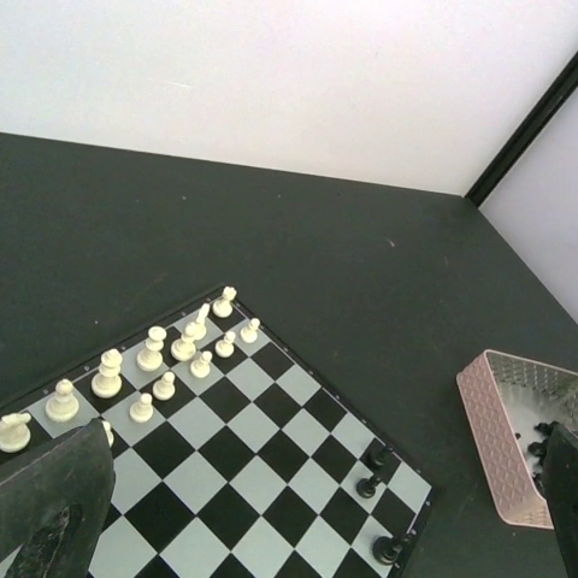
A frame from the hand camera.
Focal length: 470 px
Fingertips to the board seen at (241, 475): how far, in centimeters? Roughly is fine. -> 27
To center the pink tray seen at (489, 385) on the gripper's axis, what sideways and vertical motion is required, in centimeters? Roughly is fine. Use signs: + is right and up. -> 16, -23
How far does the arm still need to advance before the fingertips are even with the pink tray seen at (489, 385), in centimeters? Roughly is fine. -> 33
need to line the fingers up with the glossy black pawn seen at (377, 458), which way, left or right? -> right
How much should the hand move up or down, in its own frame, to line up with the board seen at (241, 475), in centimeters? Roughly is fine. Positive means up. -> -19
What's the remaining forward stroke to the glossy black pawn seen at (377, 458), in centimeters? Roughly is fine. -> 23
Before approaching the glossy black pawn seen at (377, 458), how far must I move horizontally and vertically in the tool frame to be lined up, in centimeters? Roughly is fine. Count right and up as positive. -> 4, -23
